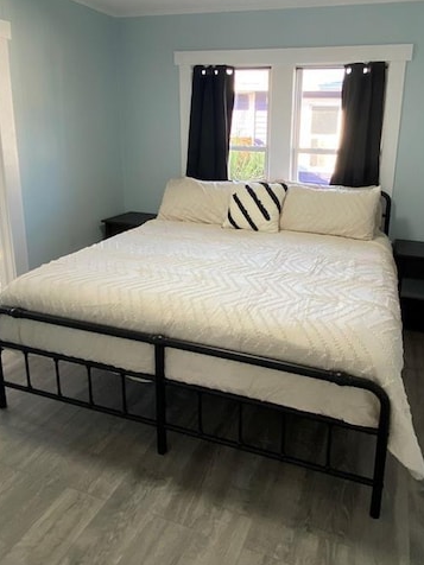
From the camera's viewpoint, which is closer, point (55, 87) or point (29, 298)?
point (29, 298)

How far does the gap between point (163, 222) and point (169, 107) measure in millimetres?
1267

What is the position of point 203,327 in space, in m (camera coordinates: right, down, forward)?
(-0.02, 0.17, 1.79)

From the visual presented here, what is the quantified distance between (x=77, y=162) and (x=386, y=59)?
2776 millimetres

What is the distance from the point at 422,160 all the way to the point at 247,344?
2.40m

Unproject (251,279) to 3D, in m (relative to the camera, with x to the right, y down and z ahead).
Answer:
(0.21, -0.03, 2.12)

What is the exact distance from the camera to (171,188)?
3475mm

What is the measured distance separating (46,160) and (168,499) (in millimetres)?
2700

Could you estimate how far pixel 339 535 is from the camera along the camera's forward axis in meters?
1.66

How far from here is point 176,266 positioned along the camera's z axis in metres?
2.33

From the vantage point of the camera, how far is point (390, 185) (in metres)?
3.20

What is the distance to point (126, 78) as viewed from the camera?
12.7 ft

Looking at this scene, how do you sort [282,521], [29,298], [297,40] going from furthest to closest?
[297,40] > [29,298] > [282,521]

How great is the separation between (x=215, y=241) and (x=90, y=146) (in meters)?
1.79

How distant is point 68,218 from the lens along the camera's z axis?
374 centimetres

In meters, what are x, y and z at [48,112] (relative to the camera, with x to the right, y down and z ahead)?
(-1.31, -1.40, 3.29)

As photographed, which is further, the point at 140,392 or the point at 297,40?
the point at 297,40

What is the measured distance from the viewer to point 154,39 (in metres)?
3.61

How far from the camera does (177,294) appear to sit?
75.9 inches

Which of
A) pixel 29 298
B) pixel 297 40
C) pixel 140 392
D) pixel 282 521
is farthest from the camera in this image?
pixel 297 40

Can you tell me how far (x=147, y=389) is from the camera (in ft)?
8.35

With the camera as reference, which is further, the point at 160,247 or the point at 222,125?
the point at 222,125

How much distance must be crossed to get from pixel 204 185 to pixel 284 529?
244 centimetres
